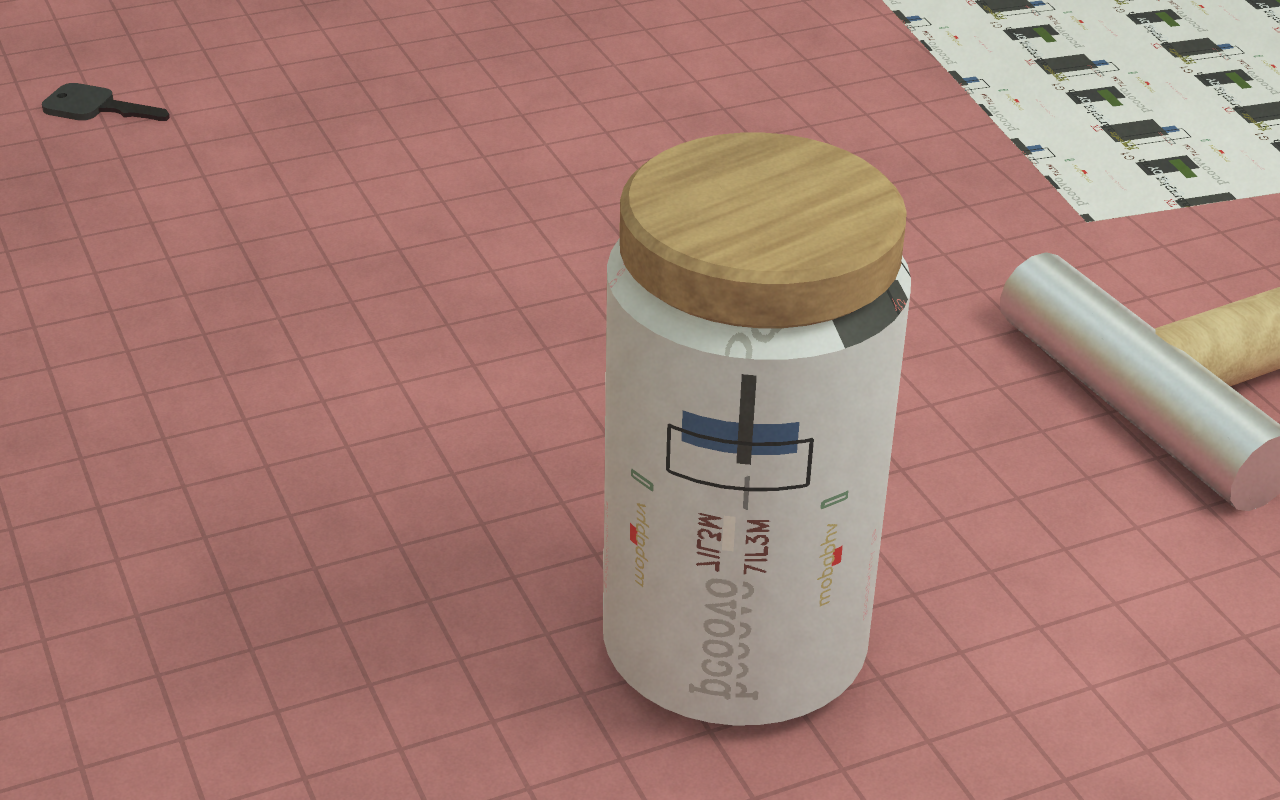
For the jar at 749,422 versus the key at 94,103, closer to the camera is the jar.
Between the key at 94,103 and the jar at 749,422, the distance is 41.5 cm.
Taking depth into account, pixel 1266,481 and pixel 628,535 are 20.9 cm apart.
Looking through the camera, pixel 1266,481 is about 58.5 cm away.
